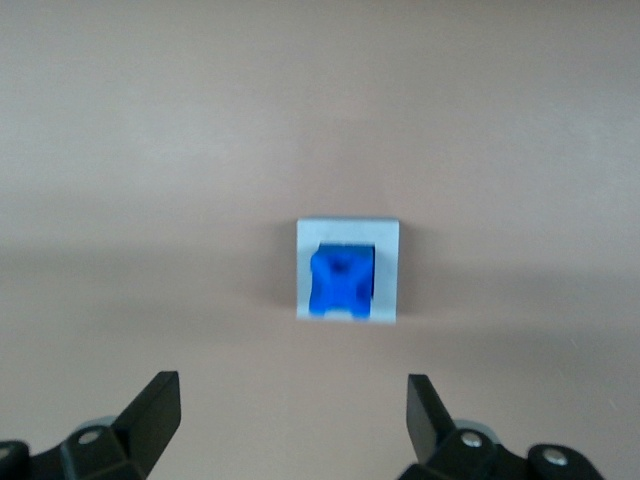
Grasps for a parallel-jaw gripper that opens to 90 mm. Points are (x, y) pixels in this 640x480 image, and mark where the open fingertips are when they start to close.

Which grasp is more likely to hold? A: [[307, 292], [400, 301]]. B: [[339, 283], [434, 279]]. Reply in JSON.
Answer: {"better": "A", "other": "finger_hits_object"}

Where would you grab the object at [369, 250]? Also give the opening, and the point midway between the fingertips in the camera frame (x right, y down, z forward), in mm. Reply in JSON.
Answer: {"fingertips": [[308, 265], [402, 268]], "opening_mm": 90, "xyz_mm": [29, 26, 369]}

